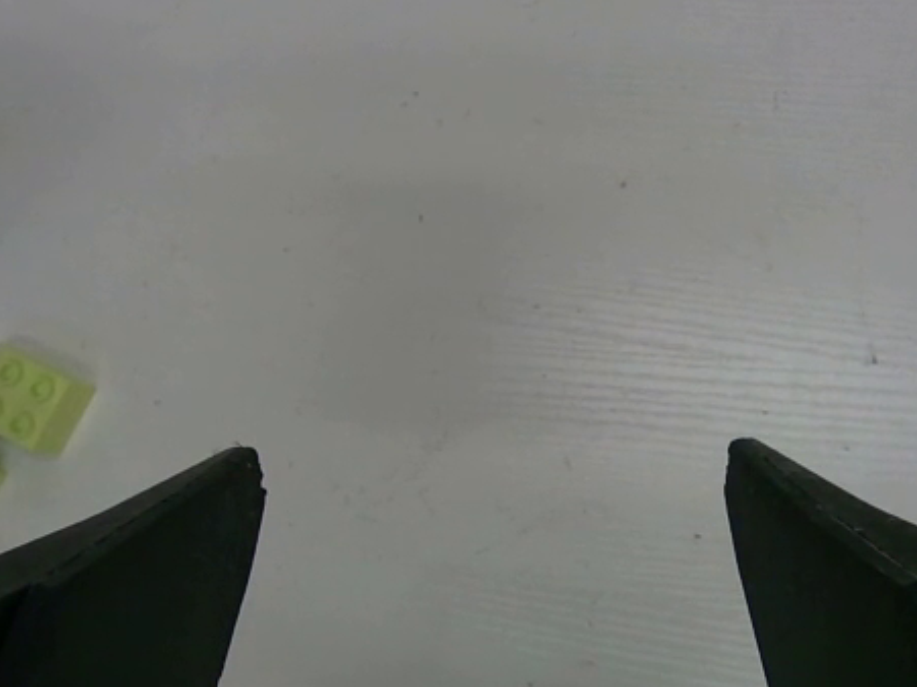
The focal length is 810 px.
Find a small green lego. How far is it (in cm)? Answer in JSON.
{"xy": [25, 401], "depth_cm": 32.3}
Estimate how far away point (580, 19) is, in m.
0.358
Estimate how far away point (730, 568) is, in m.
0.305
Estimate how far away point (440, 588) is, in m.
0.313
